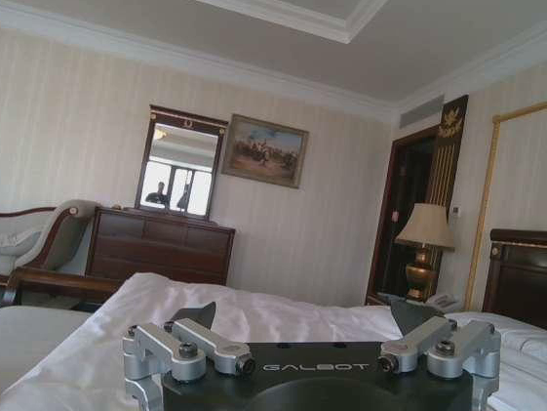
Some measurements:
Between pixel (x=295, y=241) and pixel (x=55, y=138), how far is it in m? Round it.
Straight line: 2.4m.
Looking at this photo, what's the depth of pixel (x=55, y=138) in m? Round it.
Somewhere near 3.5m.
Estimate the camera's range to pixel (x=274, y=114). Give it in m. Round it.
I'd say 3.9m.
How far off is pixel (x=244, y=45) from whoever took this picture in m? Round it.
The camera is 3.4m from pixel (x=244, y=45).
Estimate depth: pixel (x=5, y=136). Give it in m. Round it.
It's 3.4m away.
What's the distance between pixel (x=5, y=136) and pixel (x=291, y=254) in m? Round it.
Best guess: 2.8m.
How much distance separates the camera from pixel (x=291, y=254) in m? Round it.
Around 3.9m.
